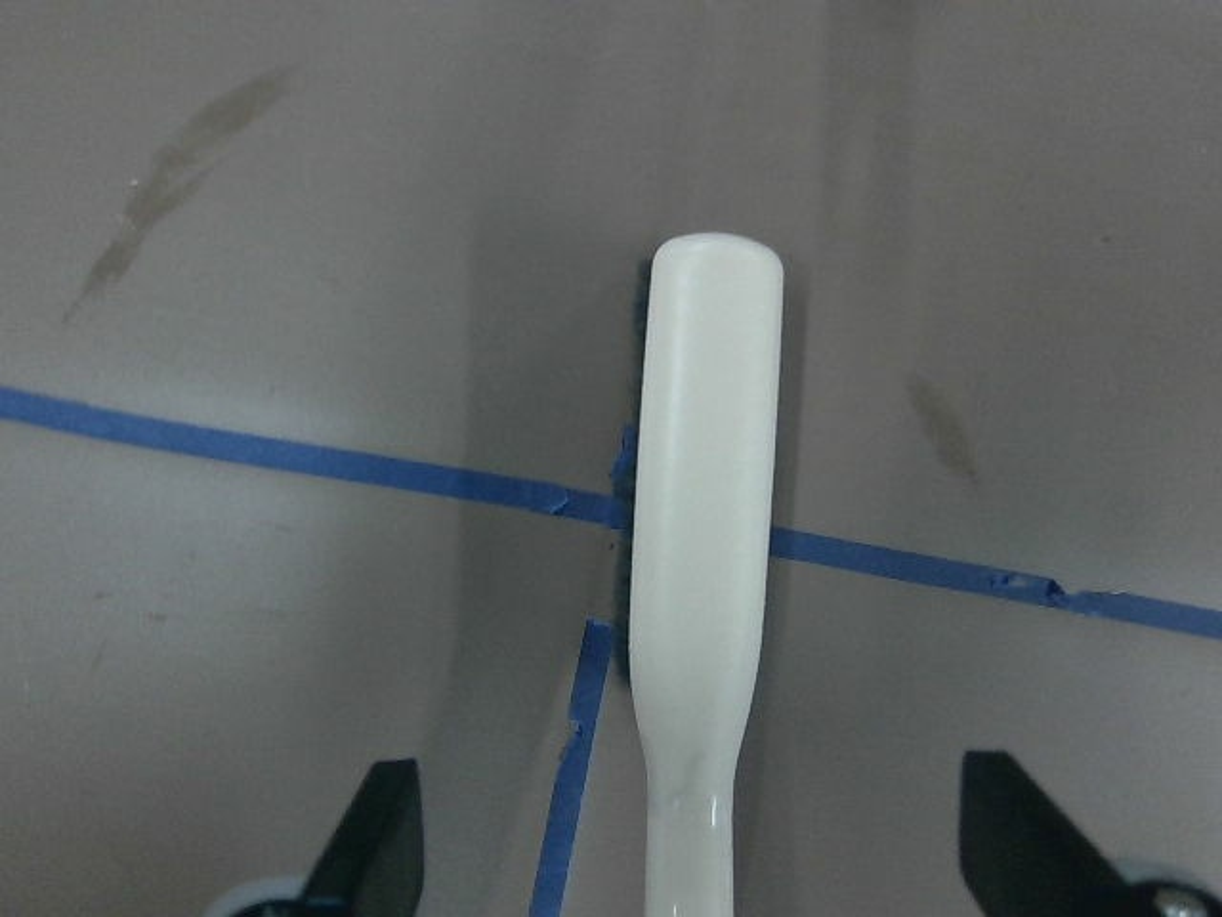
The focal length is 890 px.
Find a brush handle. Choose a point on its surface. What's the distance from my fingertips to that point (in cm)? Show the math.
Where the fingertips would meet: pixel (684, 779), depth: about 16.0 cm
Brush handle: pixel (701, 520), depth: about 24.5 cm
Ahead = object depth - fingertip depth = 24.5 - 16.0 = 8.5 cm
Right of the fingertips: about 1.1 cm
Down from the fingertips: about -4.1 cm
Distance = sqrt(ahead^2 + right^2 + down^2) = sqrt(8.5^2 + 1.1^2 + (-4.1)^2) = 9.5 cm
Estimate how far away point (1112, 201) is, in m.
0.313
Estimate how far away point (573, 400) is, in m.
0.295
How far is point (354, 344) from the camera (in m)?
0.289
